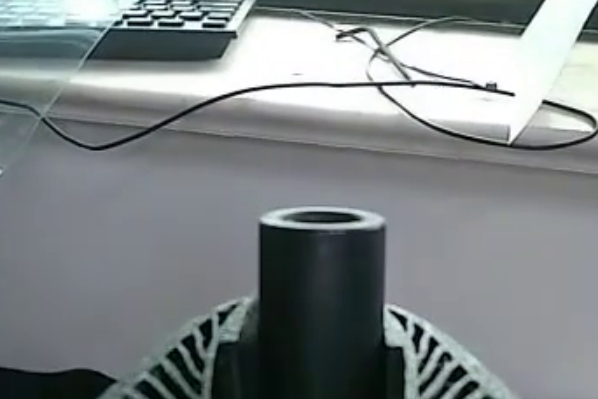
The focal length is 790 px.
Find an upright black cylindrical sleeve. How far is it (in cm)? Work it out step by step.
Pixel: (324, 282)
Edges: (260, 340), (384, 342)
Size in pixels = √((384 − 260)² + (342 − 340)²) = 124 px
Real size ≈ 2.0 cm
Depth = focal length × real size / size in pixels = 790 × 2.0 / 124 = 12.7 cm
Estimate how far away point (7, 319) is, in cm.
63.0
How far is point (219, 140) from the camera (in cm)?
52.5
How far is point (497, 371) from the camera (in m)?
0.55
